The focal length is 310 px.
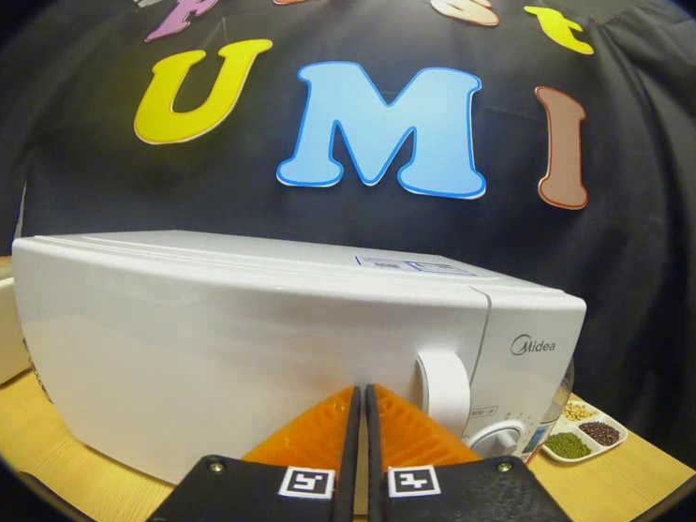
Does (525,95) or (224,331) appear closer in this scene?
(224,331)

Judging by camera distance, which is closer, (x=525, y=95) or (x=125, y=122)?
(x=525, y=95)

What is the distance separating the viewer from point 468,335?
0.125m

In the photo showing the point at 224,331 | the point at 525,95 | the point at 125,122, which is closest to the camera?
the point at 224,331

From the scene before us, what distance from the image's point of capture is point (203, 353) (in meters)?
0.121

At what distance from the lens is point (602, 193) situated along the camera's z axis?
45.8 centimetres

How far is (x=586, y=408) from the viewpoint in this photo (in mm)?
295

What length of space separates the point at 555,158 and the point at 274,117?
52.7cm

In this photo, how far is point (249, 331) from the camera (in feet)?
0.395

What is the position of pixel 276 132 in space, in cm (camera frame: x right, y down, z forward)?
(-12.7, -25.7, 48.6)

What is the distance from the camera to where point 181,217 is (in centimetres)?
50.9

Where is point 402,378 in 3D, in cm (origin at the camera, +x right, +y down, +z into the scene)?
(2.4, 6.0, 12.6)

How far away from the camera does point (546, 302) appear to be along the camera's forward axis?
0.128 meters

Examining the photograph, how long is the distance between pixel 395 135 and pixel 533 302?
429 millimetres

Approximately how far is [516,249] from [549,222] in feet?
0.310

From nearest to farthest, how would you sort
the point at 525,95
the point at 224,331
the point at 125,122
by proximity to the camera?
1. the point at 224,331
2. the point at 525,95
3. the point at 125,122

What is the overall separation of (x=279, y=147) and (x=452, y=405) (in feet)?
1.654

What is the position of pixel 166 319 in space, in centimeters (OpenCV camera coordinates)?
(-8.1, 2.9, 11.8)

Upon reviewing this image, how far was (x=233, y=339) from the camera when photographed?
4.75 inches

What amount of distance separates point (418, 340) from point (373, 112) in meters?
0.476

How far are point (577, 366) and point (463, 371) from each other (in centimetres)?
61.3

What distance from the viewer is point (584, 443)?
0.217 meters
